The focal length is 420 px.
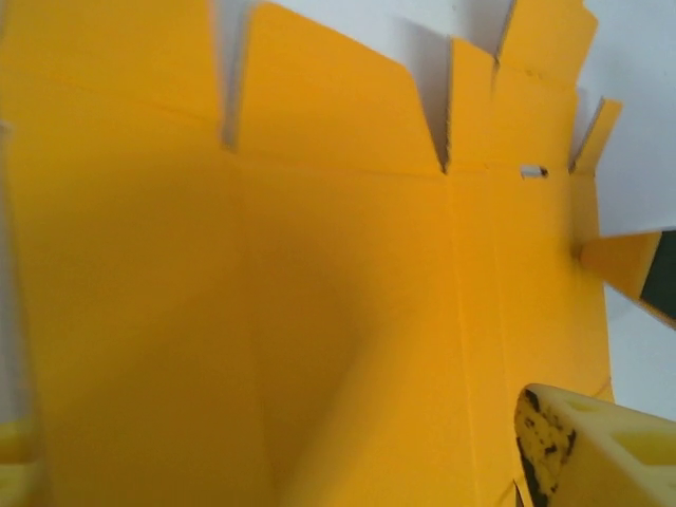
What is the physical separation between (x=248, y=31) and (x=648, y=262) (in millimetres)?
227

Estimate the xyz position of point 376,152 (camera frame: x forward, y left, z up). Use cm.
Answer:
(15.8, -1.6, 3.9)

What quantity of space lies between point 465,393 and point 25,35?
0.637 ft

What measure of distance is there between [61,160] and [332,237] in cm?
8.2

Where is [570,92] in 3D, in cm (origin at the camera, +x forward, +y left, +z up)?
(25.1, -14.5, 9.9)

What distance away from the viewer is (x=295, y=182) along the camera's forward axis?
0.449 feet

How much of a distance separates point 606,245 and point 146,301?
0.829 feet

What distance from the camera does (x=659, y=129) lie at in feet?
1.285

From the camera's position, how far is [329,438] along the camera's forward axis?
142 millimetres

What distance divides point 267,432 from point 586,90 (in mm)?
302

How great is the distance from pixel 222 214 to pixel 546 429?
97mm

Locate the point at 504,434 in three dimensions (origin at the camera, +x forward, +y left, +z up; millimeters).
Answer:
(204, -85, -90)

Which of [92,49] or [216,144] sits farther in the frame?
[216,144]

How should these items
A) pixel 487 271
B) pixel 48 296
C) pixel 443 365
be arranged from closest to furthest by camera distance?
pixel 48 296, pixel 443 365, pixel 487 271

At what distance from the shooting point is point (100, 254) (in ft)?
0.332

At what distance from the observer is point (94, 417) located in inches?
3.93

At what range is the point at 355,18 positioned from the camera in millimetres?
152

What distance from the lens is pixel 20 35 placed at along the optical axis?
0.091 meters

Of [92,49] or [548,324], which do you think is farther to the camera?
[548,324]

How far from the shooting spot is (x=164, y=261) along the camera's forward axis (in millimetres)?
111

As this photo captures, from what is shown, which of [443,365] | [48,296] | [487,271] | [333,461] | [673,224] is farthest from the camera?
[673,224]

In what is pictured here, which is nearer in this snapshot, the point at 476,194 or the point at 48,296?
the point at 48,296

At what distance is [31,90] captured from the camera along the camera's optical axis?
3.70 inches
